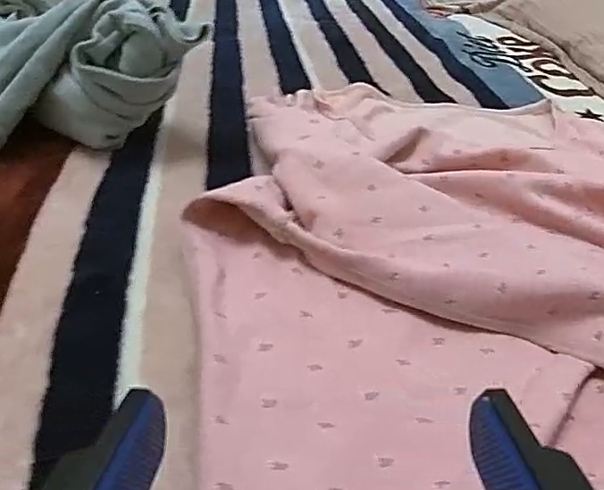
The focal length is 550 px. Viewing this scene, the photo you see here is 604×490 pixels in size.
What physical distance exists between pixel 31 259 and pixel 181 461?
0.150 meters

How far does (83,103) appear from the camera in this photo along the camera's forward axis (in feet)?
1.149

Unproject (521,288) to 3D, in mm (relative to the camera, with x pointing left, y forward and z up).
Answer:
(-111, 262, -22)

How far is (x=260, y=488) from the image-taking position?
0.177 meters

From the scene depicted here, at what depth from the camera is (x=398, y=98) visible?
0.515 m

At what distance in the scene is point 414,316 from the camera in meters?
0.262

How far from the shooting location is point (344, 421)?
20.8 centimetres

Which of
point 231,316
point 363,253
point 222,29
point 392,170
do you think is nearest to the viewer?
point 231,316

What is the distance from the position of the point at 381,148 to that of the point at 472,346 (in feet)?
0.515

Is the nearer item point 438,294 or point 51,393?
point 51,393

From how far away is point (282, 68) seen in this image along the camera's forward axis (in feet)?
1.832

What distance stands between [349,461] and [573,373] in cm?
11.1

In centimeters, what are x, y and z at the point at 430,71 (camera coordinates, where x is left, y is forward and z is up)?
(-14.4, 58.7, 19.6)

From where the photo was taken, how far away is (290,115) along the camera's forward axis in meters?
0.365

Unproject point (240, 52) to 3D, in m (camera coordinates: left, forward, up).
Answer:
(0.070, 0.592, 0.218)

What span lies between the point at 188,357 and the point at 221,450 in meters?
0.055

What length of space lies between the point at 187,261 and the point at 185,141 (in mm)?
152

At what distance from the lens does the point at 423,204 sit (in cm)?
30.9

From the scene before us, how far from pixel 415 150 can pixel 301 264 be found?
136mm

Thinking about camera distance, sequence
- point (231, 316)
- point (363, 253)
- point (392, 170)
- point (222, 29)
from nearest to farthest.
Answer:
1. point (231, 316)
2. point (363, 253)
3. point (392, 170)
4. point (222, 29)

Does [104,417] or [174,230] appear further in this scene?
[174,230]

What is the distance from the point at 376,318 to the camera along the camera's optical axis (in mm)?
259

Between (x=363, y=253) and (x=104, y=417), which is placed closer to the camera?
(x=104, y=417)
